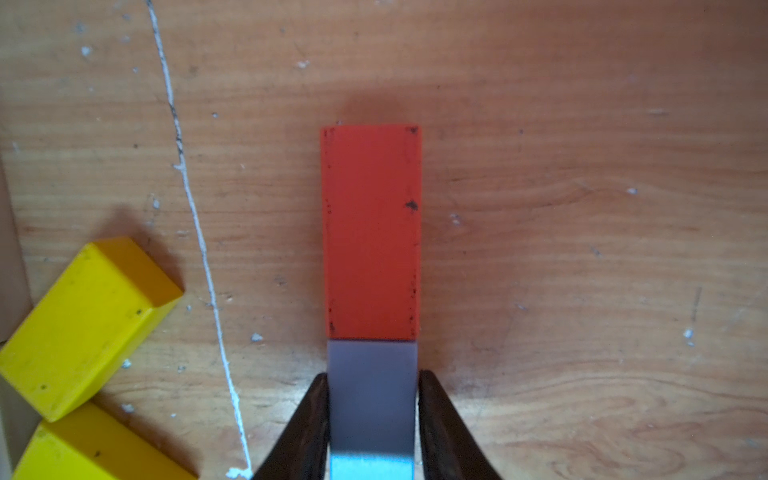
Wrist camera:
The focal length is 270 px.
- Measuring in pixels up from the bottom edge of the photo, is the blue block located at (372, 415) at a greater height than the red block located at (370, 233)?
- No.
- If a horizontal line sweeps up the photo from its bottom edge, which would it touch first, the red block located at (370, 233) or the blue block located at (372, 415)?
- The blue block.
